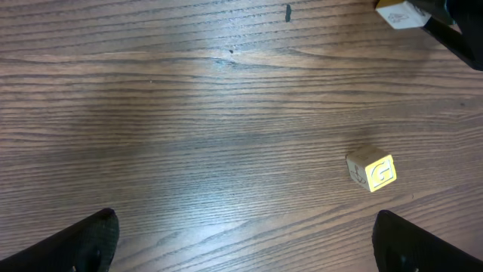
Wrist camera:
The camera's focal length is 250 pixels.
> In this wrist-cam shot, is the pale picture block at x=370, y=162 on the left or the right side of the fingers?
right
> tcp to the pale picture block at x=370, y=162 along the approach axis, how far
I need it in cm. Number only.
12.4
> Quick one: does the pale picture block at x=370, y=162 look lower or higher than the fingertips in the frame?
higher
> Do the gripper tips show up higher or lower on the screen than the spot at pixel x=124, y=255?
higher
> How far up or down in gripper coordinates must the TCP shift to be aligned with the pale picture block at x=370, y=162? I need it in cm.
down by 4.9
